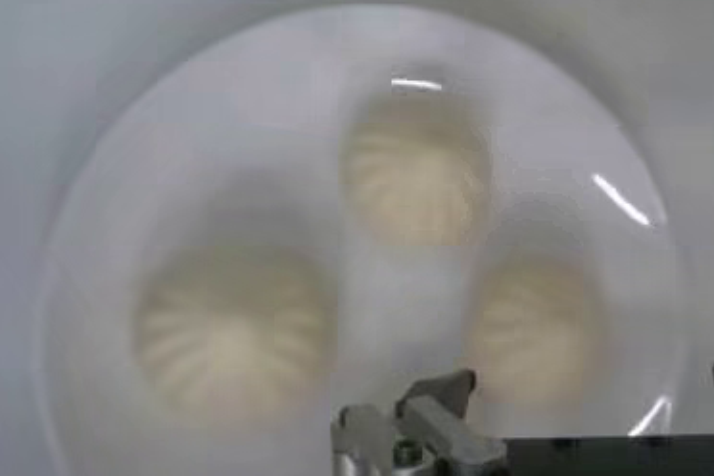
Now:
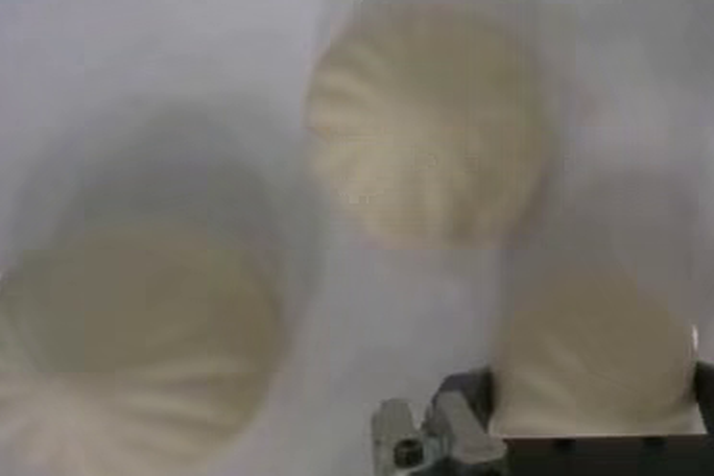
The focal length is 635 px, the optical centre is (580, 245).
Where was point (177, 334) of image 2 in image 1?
[292, 297]
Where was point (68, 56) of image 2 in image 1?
[186, 137]
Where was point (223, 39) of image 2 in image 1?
[281, 124]
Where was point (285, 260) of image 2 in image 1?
[326, 267]
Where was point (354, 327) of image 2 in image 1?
[376, 310]
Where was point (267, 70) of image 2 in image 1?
[308, 143]
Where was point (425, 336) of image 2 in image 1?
[424, 313]
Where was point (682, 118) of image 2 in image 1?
[566, 159]
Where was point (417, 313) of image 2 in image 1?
[417, 297]
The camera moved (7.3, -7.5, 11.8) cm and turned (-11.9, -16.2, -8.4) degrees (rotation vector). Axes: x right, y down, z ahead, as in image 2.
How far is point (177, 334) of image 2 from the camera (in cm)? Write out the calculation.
Match in image 1: (292, 297)
Lens distortion: small
Corrected for the turn = (292, 297) rotated by (11.9, 16.2, 8.4) degrees = (492, 138)
Shift in x = 492 - 177 = 315 px
Pixels from centre = 492 - 580 = -88 px
Depth = (focal length * move right - pixels from centre * move ahead) / shift = (635 * 7.3 - (-88) * 11.8) / 315 = (4635.5 - (-1038.4)) / 315 = 5673.9 / 315 = 18.0 cm
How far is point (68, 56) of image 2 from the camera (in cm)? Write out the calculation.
Match in image 1: (186, 137)
Lens distortion: too large to triangulate
Depth by eye ~ 18.9 cm
